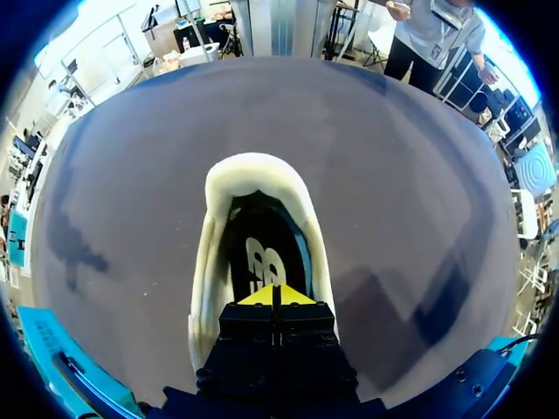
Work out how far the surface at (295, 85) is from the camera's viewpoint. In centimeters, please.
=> 25.1
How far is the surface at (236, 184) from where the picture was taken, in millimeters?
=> 75
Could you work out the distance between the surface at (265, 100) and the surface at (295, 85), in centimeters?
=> 6.7
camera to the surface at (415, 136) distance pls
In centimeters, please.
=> 22.7
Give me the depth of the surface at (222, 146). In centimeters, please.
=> 21.3
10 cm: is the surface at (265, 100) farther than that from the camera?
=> Yes
